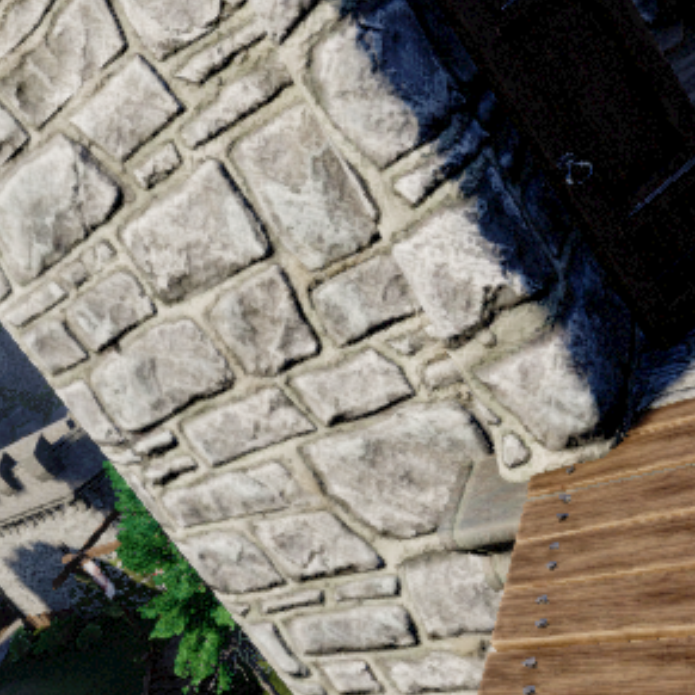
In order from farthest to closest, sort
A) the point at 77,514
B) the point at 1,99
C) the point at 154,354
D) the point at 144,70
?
the point at 77,514 → the point at 154,354 → the point at 1,99 → the point at 144,70

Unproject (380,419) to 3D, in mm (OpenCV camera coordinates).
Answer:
(142, 376, 4267)

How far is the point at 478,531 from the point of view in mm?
3708

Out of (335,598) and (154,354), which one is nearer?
(154,354)

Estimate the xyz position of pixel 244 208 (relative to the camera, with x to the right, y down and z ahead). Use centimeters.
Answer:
(-54, -71, 383)

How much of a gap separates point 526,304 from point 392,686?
3.28 m

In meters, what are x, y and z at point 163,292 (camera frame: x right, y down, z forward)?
(-1.09, -0.33, 4.31)

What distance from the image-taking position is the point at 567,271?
3.75m

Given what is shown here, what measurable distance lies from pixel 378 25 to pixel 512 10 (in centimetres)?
79

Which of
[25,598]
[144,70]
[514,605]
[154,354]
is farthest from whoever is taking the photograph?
[25,598]

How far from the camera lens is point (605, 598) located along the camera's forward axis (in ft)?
9.56

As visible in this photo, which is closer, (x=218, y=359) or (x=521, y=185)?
(x=521, y=185)

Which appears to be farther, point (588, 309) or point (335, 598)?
point (335, 598)

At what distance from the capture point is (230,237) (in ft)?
13.0

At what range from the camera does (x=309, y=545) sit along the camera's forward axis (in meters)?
5.03

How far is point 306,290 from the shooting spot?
3972 millimetres

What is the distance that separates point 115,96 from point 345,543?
2990 millimetres

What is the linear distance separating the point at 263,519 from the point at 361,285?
197cm

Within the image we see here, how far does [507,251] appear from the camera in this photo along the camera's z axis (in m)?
3.37

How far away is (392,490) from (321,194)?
1806 millimetres

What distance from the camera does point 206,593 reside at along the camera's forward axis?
87.2 ft

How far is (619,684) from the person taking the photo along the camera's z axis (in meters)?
2.59

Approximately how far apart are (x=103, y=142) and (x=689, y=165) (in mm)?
2915
